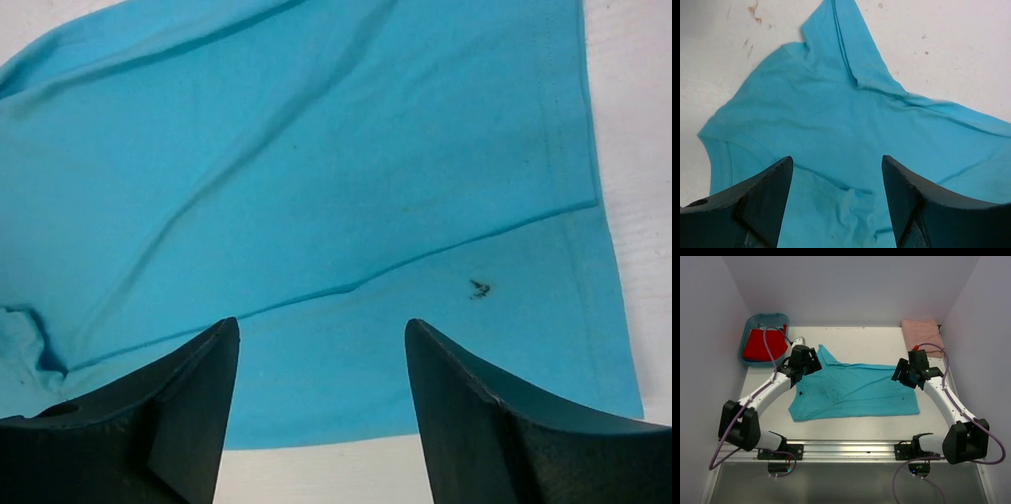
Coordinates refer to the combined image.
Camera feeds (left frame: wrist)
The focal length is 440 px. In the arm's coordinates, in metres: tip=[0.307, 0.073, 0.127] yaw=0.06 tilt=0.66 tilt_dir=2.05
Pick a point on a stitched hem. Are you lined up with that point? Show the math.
Stitched hem: pixel (601, 279)
Where the gripper would land if it went straight down: (383, 253)
Error right in the image ≈ 0.114 m
Error up in the image ≈ -0.005 m
Image right, in the arm's axes = (cos(yaw), sin(yaw)) = (cos(0.06), sin(0.06)) = (0.998, 0.060)
Image up, in the arm's axes = (-sin(yaw), cos(yaw)) = (-0.060, 0.998)
Move = error right × image right + error up × image up = 0.114 × (0.998, 0.060) + (-0.005) × (-0.060, 0.998) = (0.114, 0.002) m
New position = tip + move = (0.307, 0.073) + (0.114, 0.002) = (0.421, 0.075) m
Length of the move = √(0.114² + 0.002²) = 0.114 m
Lined up (within 0.02 m)? 0.114 ≥ 0.02, so no
